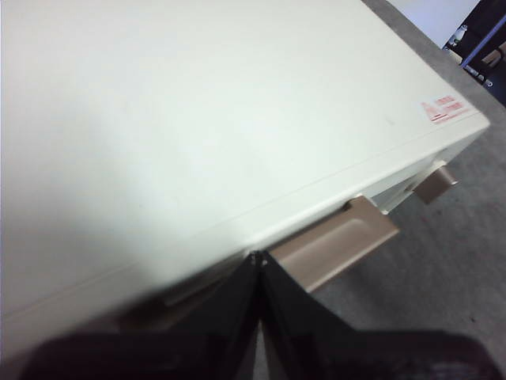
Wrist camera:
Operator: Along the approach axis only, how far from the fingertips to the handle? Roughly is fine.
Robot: The forward offset of the handle from the gripper's fingertips along the approach axis is 0.04 metres.
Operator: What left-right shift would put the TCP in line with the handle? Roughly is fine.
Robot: The left/right gap between the gripper fingers and the handle measures 0.04 metres to the right.
